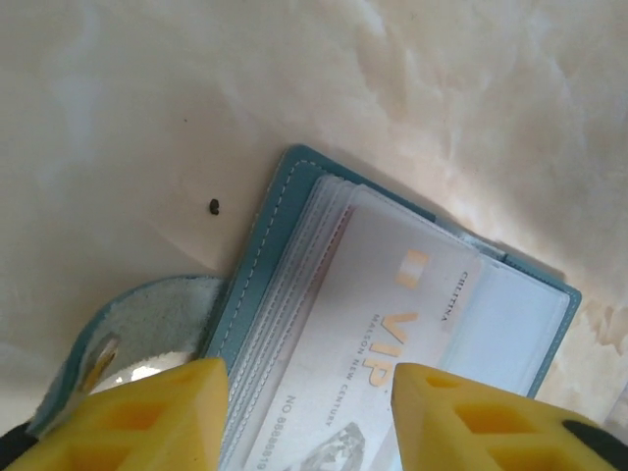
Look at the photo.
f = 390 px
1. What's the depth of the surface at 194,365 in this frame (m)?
0.086 m
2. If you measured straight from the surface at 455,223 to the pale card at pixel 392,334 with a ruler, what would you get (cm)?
4.8 cm
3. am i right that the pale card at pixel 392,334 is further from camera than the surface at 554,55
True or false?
false
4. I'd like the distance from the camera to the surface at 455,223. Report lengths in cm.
13.9 cm
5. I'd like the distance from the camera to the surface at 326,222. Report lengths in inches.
4.1 in
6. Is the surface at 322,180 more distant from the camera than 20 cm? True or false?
false
